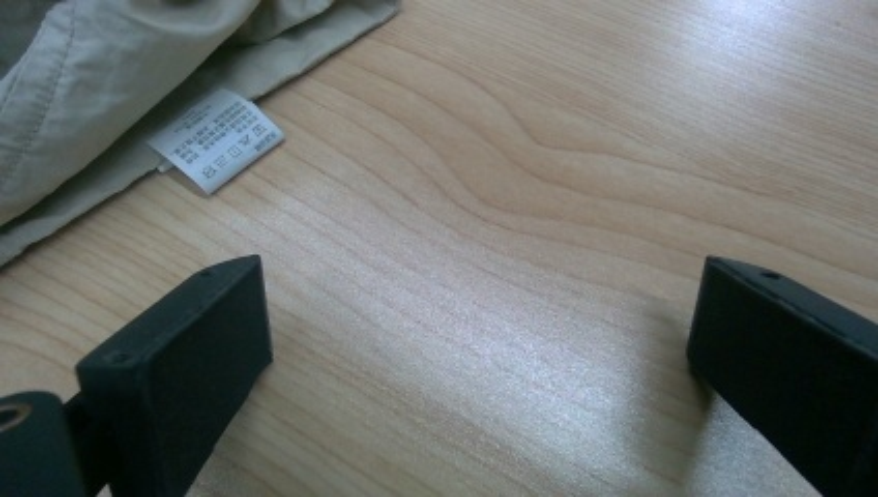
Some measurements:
[request] Range to the small white care label?
[reply] about 0.120 m
[request] Can you estimate how wide the small white care label actually is?
[reply] about 0.026 m
